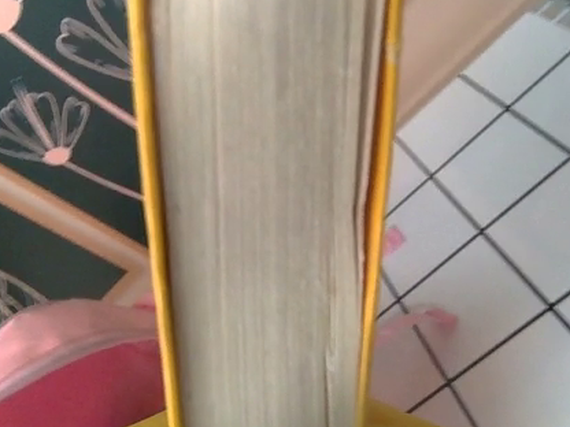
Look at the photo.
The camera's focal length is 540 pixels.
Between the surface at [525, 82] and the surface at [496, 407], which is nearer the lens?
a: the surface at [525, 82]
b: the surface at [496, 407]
b
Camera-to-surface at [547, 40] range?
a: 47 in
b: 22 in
b
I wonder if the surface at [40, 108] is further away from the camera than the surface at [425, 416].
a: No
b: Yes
b
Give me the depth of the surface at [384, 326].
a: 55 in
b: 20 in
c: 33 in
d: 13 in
b
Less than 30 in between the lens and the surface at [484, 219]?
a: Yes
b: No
a
